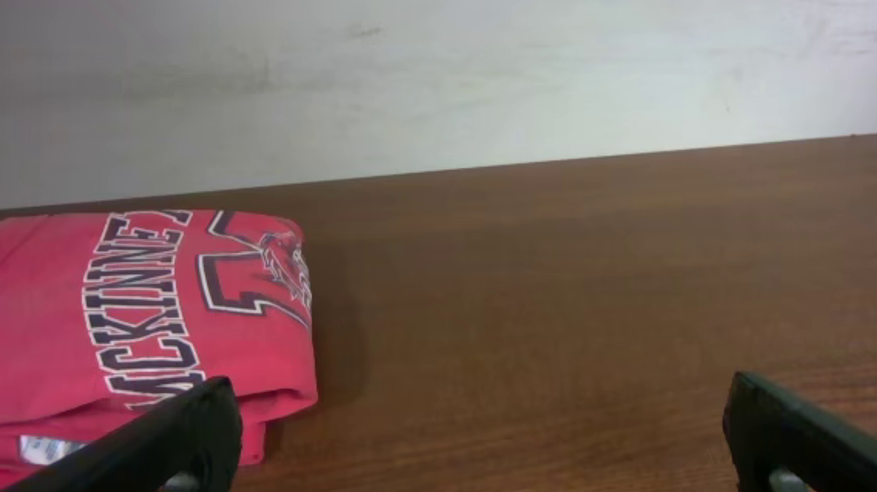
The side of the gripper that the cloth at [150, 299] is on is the left.
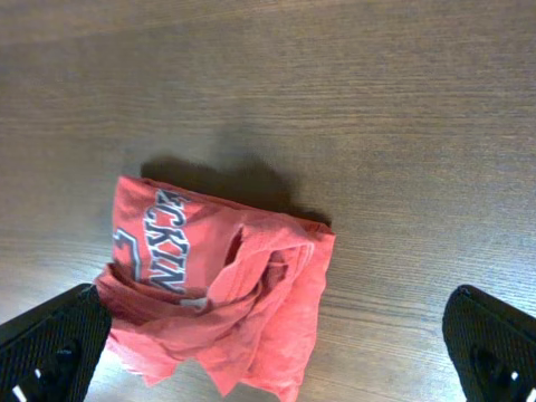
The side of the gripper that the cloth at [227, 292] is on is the left.
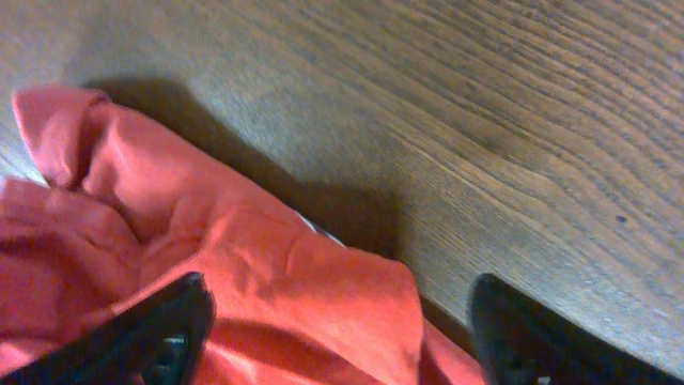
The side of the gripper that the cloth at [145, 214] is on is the left.
